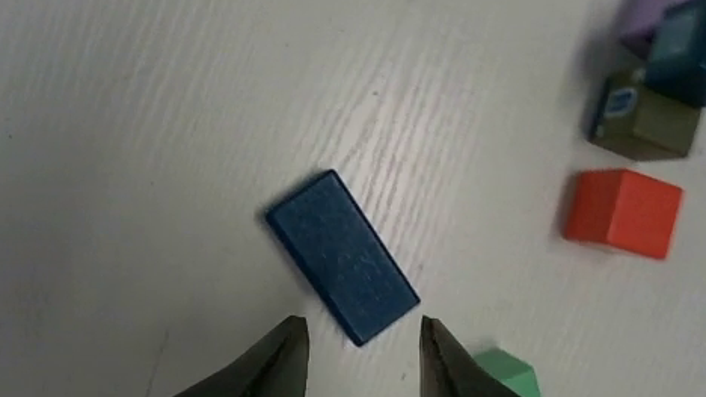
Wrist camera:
If this photo were turned upside down, would the blue brick at x=317, y=224 show up to the right or left of the red block at x=625, y=212? Right
Splitting the picture with one vertical line so the blue brick at x=317, y=224 and the red block at x=625, y=212 land on different sides, which side gets the red block at x=625, y=212: right or left? Right
With y pointing up, when moving the mouse from the green brick at x=638, y=123 to the blue brick at x=317, y=224, is the vertical offset positive or negative? Negative
